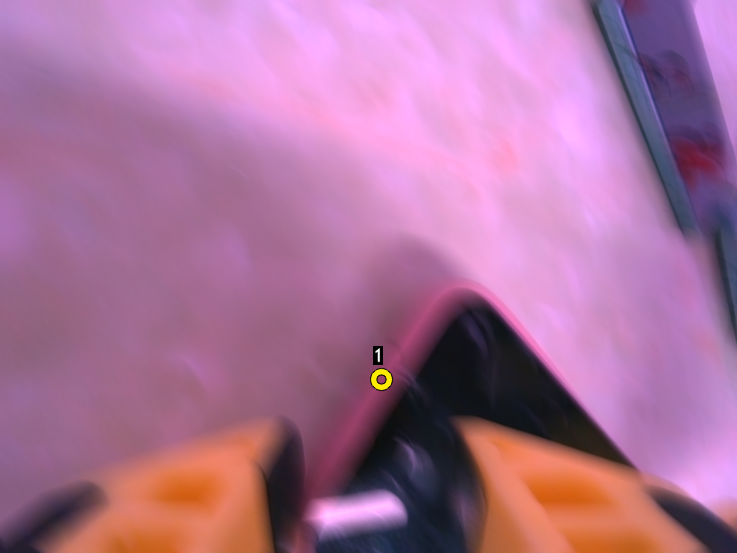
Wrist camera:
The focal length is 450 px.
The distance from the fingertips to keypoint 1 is 0.4 inches.
